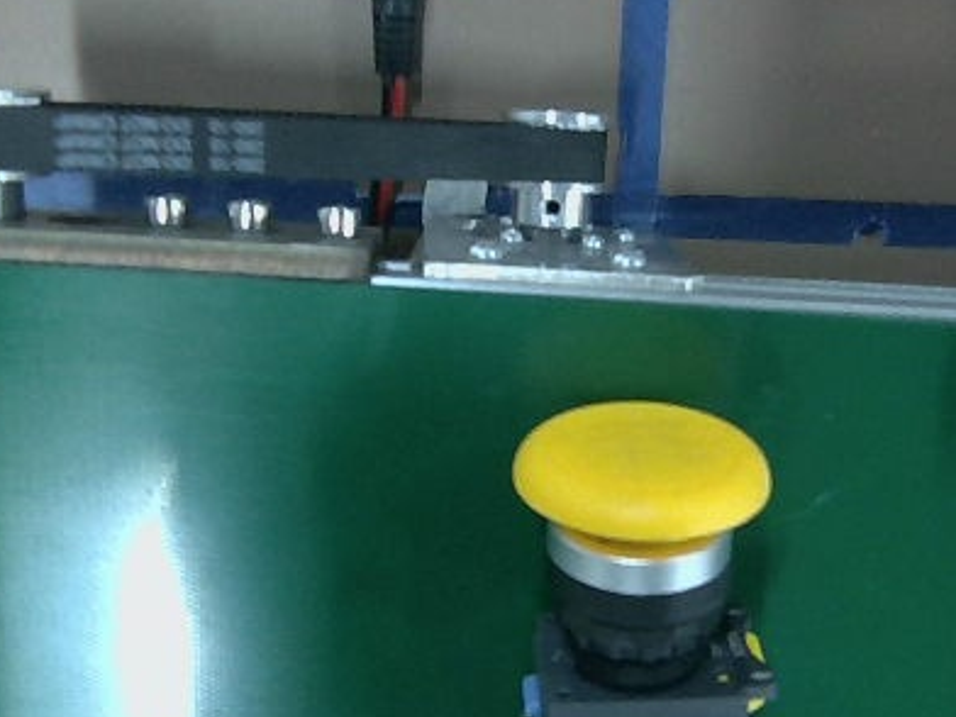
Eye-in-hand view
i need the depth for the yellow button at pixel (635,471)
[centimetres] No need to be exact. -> 18 centimetres
